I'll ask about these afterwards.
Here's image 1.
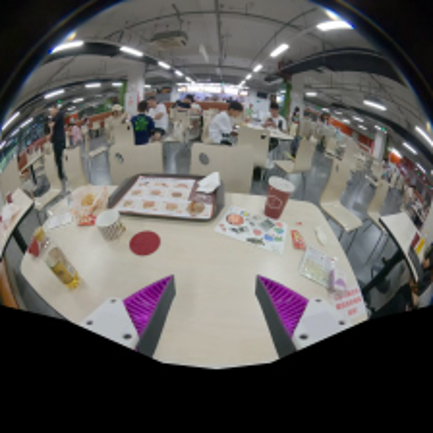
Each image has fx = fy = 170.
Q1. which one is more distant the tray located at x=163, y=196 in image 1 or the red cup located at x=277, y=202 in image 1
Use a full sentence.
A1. Of the two, the tray located at x=163, y=196 in image 1 and the red cup located at x=277, y=202 in image 1, the farther is the tray.

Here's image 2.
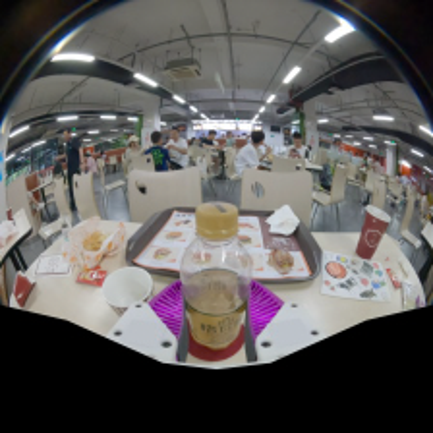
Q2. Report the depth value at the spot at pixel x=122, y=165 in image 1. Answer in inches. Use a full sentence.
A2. The estimated depth of the spot at pixel x=122, y=165 in image 1 from the camera is 33.0 inches.

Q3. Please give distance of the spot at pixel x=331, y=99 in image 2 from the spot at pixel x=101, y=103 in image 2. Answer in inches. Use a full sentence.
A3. As the crow flies, the spot at pixel x=331, y=99 in image 2 to the spot at pixel x=101, y=103 in image 2 is 337.8 inches.

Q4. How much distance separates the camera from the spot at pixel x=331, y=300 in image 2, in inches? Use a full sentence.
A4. The distance between the lens and the spot at pixel x=331, y=300 in image 2 is 8.5 inches.

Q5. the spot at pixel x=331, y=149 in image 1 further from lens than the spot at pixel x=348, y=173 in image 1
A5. yes

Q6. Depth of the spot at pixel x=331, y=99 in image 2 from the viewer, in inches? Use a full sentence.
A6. The distance from the camera to the spot at pixel x=331, y=99 in image 2 is 144.4 inches.

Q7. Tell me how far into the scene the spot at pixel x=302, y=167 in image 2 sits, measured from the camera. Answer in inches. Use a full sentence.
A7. Relative to the camera, the spot at pixel x=302, y=167 in image 2 sits at a depth of 56.1 inches.

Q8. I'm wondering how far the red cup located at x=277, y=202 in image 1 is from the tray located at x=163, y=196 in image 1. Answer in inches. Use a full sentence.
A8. Going straight from the tray located at x=163, y=196 in image 1 to the red cup located at x=277, y=202 in image 1 covers 16.0 inches.

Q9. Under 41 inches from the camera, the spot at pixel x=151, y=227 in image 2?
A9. yes

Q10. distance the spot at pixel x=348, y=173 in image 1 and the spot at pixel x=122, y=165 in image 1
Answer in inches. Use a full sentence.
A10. The vector from the spot at pixel x=348, y=173 in image 1 to the spot at pixel x=122, y=165 in image 1 has a length of 71.3 inches.

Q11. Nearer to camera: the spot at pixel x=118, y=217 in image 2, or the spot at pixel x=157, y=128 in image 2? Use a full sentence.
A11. Comparing the spot at pixel x=118, y=217 in image 2 and the spot at pixel x=157, y=128 in image 2, the smaller distance from the camera belongs to the spot at pixel x=118, y=217 in image 2.

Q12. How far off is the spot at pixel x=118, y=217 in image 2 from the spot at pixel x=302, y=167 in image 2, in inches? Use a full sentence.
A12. The real-world distance between the spot at pixel x=302, y=167 in image 2 and the spot at pixel x=118, y=217 in image 2 is approximately 100.8 inches.

